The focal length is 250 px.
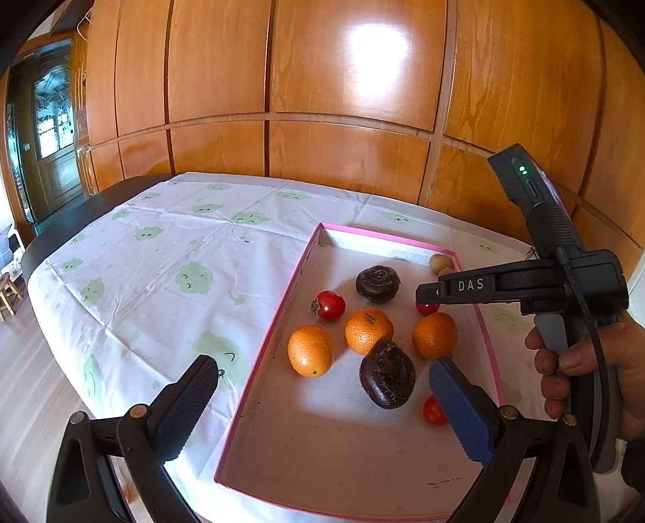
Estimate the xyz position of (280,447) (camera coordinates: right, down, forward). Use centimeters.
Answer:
(-2.8, 12.0, 13.1)

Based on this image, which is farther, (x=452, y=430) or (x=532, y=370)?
(x=532, y=370)

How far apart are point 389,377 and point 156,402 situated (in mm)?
136

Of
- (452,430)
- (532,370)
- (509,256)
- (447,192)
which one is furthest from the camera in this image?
(447,192)

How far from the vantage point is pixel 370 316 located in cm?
18.5

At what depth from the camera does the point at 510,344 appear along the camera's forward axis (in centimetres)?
21.7

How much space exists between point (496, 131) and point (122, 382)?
674mm

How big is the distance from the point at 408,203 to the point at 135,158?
0.97 metres

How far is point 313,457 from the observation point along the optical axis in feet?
0.42

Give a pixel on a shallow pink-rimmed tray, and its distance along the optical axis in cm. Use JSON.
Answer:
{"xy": [267, 344], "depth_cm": 17.1}

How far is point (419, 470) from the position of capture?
0.388ft

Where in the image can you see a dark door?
(49, 130)

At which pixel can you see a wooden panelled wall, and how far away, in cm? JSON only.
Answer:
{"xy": [326, 97], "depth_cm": 46.0}

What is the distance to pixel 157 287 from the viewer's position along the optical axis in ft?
0.83

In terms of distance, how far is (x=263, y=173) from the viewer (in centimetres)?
60.9

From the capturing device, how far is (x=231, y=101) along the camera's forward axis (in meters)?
0.52

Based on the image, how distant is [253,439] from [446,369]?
0.13 m

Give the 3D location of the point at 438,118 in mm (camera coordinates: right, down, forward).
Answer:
(230, -294, 414)

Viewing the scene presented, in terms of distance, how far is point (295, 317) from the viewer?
0.741 ft

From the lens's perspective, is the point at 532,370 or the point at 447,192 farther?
the point at 447,192
